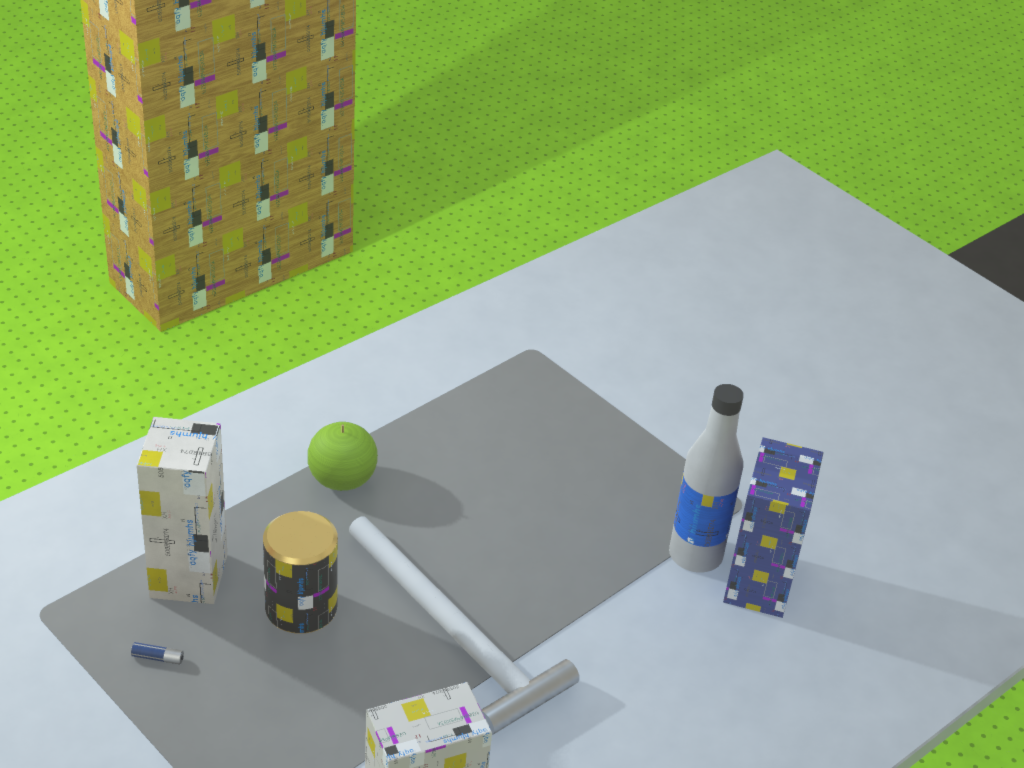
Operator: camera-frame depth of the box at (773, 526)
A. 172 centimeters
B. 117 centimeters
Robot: A
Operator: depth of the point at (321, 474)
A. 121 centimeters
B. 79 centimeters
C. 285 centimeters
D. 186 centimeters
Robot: D
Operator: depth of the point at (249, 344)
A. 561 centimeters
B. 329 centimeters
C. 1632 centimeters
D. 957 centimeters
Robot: B
